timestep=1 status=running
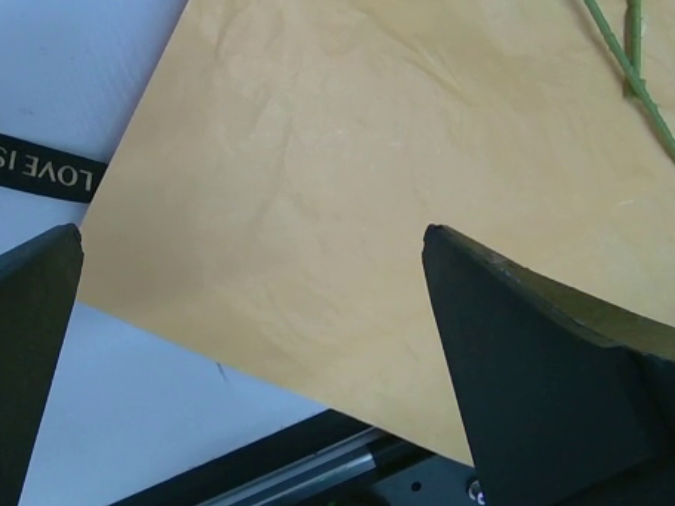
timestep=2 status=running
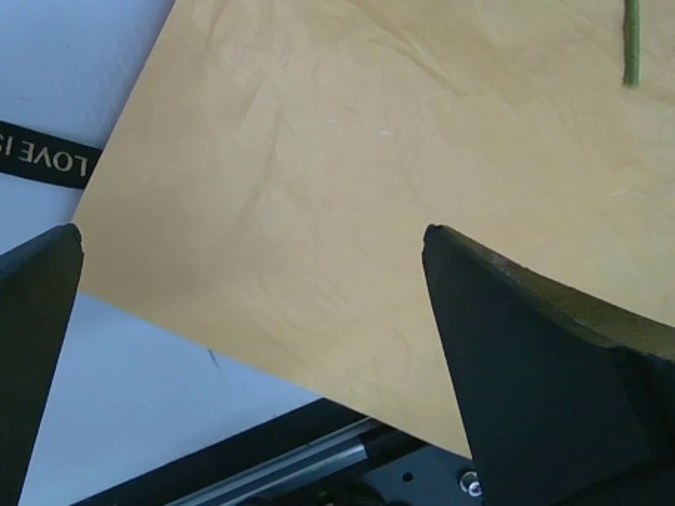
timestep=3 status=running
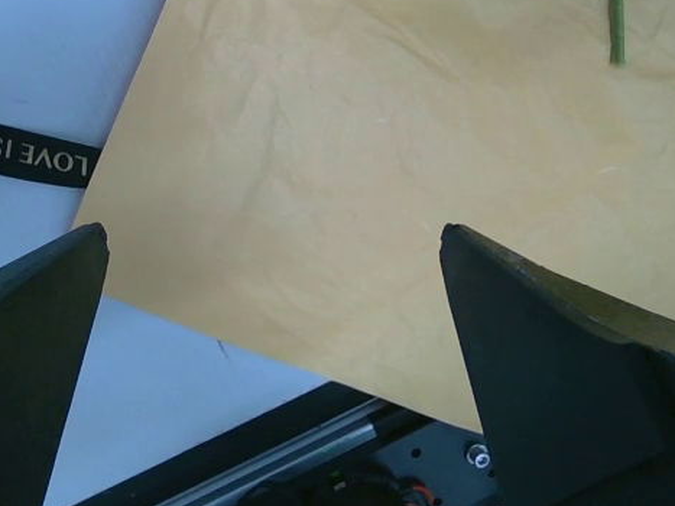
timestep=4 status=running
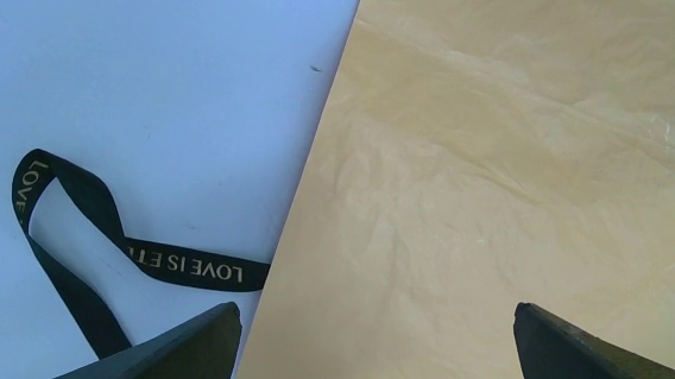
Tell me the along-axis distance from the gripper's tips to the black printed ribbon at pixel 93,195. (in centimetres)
approx. 12.9 centimetres

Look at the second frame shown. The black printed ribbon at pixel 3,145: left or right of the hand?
left

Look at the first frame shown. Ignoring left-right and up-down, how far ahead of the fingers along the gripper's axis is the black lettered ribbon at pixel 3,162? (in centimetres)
approx. 9.8 centimetres

